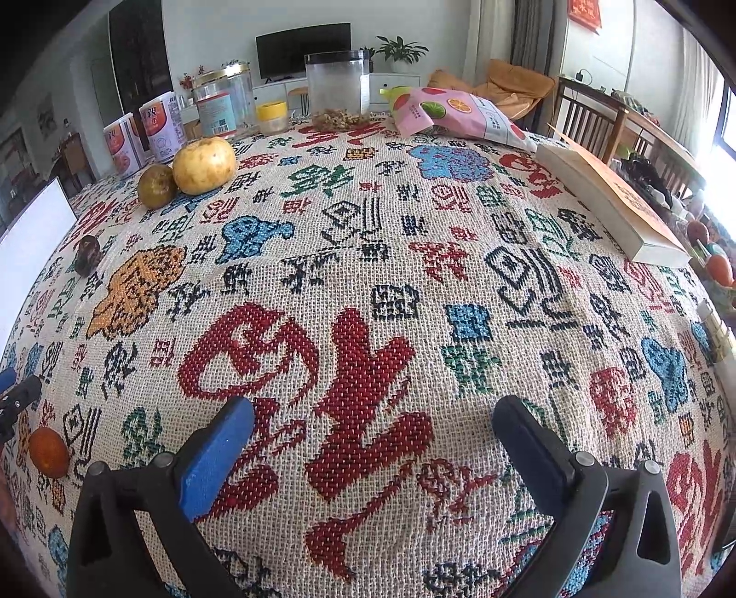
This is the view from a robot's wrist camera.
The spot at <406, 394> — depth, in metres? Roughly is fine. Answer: Approx. 0.11 m
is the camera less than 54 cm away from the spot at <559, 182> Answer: Yep
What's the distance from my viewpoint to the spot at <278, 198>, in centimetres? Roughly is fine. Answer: Approx. 20 cm
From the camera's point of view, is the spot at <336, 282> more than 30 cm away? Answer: Nope
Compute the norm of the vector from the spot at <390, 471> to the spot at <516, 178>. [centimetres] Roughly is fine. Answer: Approx. 28 cm
